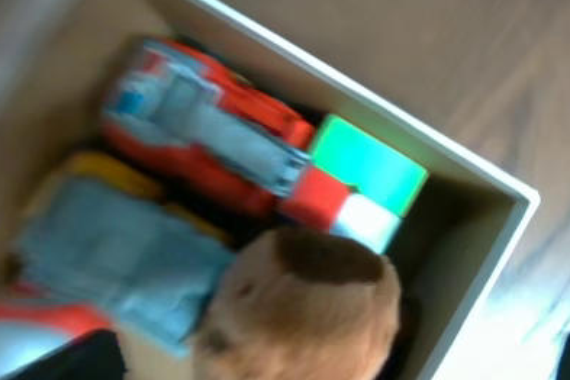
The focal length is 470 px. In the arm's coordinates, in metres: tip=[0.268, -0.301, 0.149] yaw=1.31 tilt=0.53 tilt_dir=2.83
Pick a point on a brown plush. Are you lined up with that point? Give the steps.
Brown plush: pixel (298, 328)
Spot straight below the gripper: (324, 307)
Error right in the image ≈ -0.009 m
Error up in the image ≈ -0.006 m
Image right, in the arm's axes = (cos(yaw), sin(yaw)) = (cos(1.31), sin(1.31)) = (0.258, 0.966)
Image up, in the arm's axes = (-sin(yaw), cos(yaw)) = (-0.966, 0.258)
Move = error right × image right + error up × image up = -0.009 × (0.258, 0.966) + (-0.006) × (-0.966, 0.258) = (0.003, -0.010) m
New position = tip + move = (0.268, -0.301) + (0.003, -0.010) = (0.271, -0.311) m
Distance to move = √(0.003² + (-0.010)²) = 0.010 m
Lined up (within 0.02 m)? 0.010 < 0.02, so yes
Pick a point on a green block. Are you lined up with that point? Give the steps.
Green block: pixel (353, 157)
Spot straight below the gripper: (324, 307)
Error right in the image ≈ 0.012 m
Error up in the image ≈ 0.055 m
Image right, in the arm's axes = (cos(yaw), sin(yaw)) = (cos(1.31), sin(1.31)) = (0.258, 0.966)
Image up, in the arm's axes = (-sin(yaw), cos(yaw)) = (-0.966, 0.258)
Move = error right × image right + error up × image up = 0.012 × (0.258, 0.966) + 0.055 × (-0.966, 0.258) = (-0.050, 0.026) m
New position = tip + move = (0.268, -0.301) + (-0.050, 0.026) = (0.218, -0.275) m
Distance to move = √((-0.050)² + 0.026²) = 0.056 m
Lined up (within 0.02 m)? 0.056 ≥ 0.02, so no
